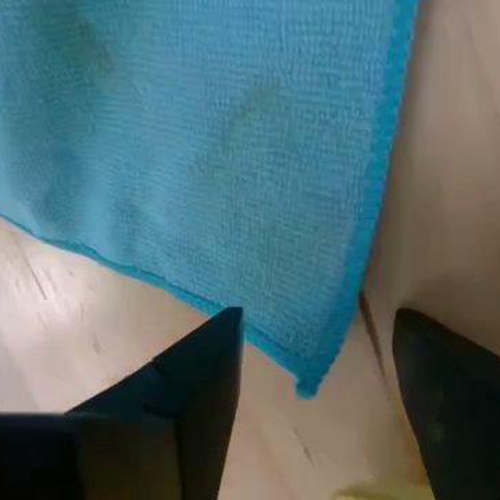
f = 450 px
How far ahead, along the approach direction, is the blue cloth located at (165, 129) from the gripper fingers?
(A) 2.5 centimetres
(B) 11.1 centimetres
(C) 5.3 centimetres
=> A
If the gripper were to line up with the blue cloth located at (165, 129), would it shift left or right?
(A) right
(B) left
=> B
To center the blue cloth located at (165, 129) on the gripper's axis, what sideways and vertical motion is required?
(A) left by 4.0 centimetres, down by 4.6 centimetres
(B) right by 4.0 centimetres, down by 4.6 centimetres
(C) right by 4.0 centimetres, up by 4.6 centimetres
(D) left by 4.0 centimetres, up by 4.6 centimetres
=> D
